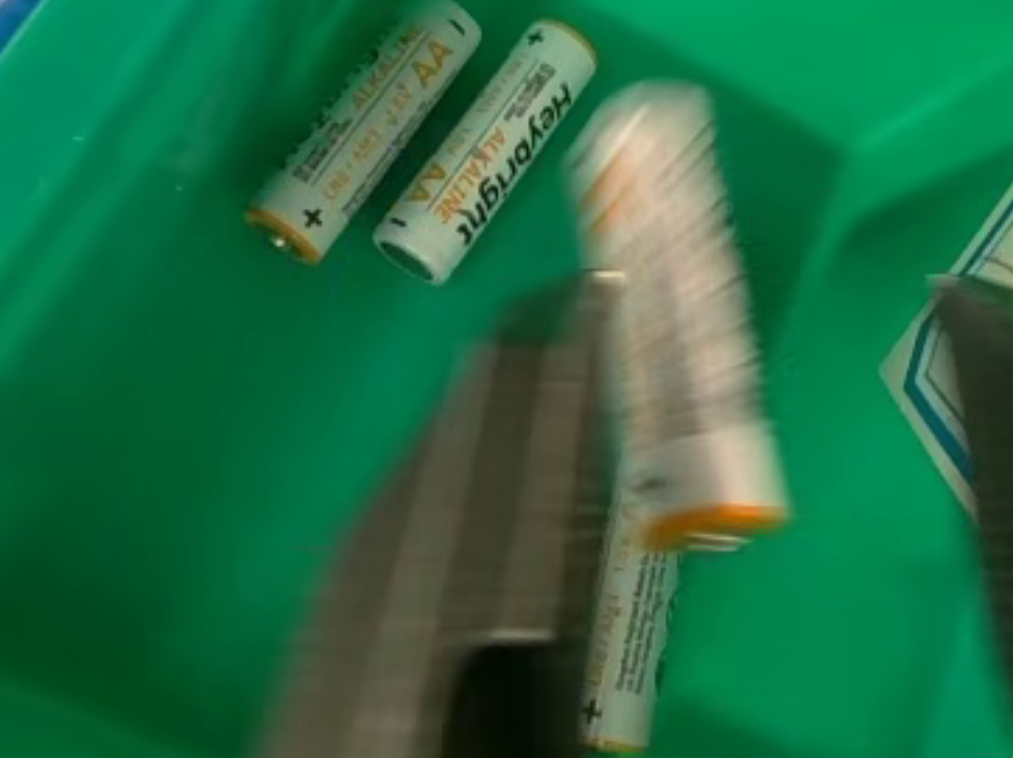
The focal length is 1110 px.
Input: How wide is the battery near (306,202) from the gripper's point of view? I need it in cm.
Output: 1.5 cm
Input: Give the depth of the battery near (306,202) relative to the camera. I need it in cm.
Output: 18.4 cm
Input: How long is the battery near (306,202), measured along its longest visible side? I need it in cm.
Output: 5.4 cm
